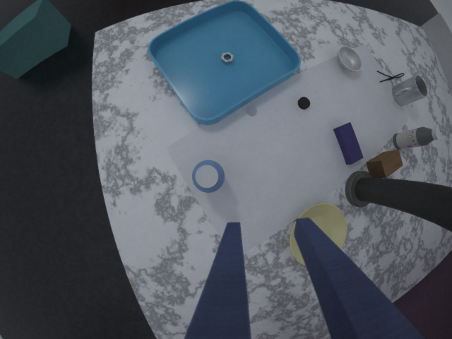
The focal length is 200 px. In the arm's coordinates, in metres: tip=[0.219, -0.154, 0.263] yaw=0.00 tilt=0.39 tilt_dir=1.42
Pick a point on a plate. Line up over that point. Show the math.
Plate: pixel (326, 222)
Where the gripper would land: (229, 188)
Error right in the picture ≈ 0.226 m
Error up in the picture ≈ -0.091 m
Picture right, in the arm's axes = (cos(yaw), sin(yaw)) = (cos(0.00), sin(0.00)) = (1.000, 0.000)
Picture up, in the arm's axes = (-sin(yaw), cos(yaw)) = (0.000, 1.000)
Move = error right * picture right + error up * picture up = 0.226 * (1.000, 0.000) + (-0.091) * (0.000, 1.000) = (0.226, -0.091) m
Goal = tip + move = (0.219, -0.154) + (0.226, -0.091) = (0.445, -0.245) m
Distance to move = sqrt(0.226^2 + (-0.091)^2) = 0.244 m
Lined up already (within 0.02 m)? 0.244 >= 0.02, so no
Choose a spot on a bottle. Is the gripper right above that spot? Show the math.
Bottle: pixel (208, 176)
Where the gripper would land: (229, 188)
Error right in the picture ≈ -0.035 m
Error up in the picture ≈ 0.027 m
Picture right, in the arm's axes = (cos(yaw), sin(yaw)) = (cos(0.00), sin(0.00)) = (1.000, 0.000)
Picture up, in the arm's axes = (-sin(yaw), cos(yaw)) = (0.000, 1.000)
Move = error right * picture right + error up * picture up = -0.035 * (1.000, 0.000) + 0.027 * (0.000, 1.000) = (-0.035, 0.027) m
Goal = tip + move = (0.219, -0.154) + (-0.035, 0.027) = (0.184, -0.127) m
Distance to move = sqrt((-0.035)^2 + 0.027^2) = 0.044 m
Lined up (within 0.02 m)? 0.044 >= 0.02, so no
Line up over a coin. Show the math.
Coin: pixel (251, 111)
Where the gripper would land: (229, 188)
Error right in the picture ≈ 0.054 m
Error up in the picture ≈ 0.165 m
Picture right, in the arm's axes = (cos(yaw), sin(yaw)) = (cos(0.00), sin(0.00)) = (1.000, 0.000)
Picture up, in the arm's axes = (-sin(yaw), cos(yaw)) = (0.000, 1.000)
Move = error right * picture right + error up * picture up = 0.054 * (1.000, 0.000) + 0.165 * (0.000, 1.000) = (0.054, 0.165) m
Goal = tip + move = (0.219, -0.154) + (0.054, 0.165) = (0.273, 0.011) m
Distance to move = sqrt(0.054^2 + 0.165^2) = 0.174 m
Lined up already (within 0.02 m)? 0.174 >= 0.02, so no
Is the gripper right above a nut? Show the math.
Nut: pixel (227, 55)
Where the gripper would land: (229, 188)
Error right in the picture ≈ 0.005 m
Error up in the picture ≈ 0.303 m
Picture right, in the arm's axes = (cos(yaw), sin(yaw)) = (cos(0.00), sin(0.00)) = (1.000, 0.000)
Picture up, in the arm's axes = (-sin(yaw), cos(yaw)) = (0.000, 1.000)
Move = error right * picture right + error up * picture up = 0.005 * (1.000, 0.000) + 0.303 * (0.000, 1.000) = (0.005, 0.303) m
Goal = tip + move = (0.219, -0.154) + (0.005, 0.303) = (0.224, 0.149) m
Distance to move = sqrt(0.005^2 + 0.303^2) = 0.303 m
Lined up (within 0.02 m)? 0.303 >= 0.02, so no
